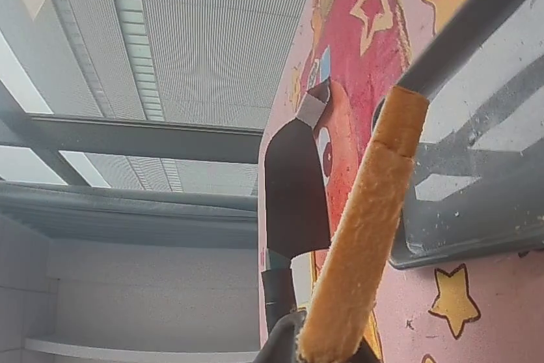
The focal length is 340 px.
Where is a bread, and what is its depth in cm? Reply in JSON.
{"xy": [345, 291], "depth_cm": 6.7}
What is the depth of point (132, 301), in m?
3.22
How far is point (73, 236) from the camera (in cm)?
304.5
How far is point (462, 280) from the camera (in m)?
0.15
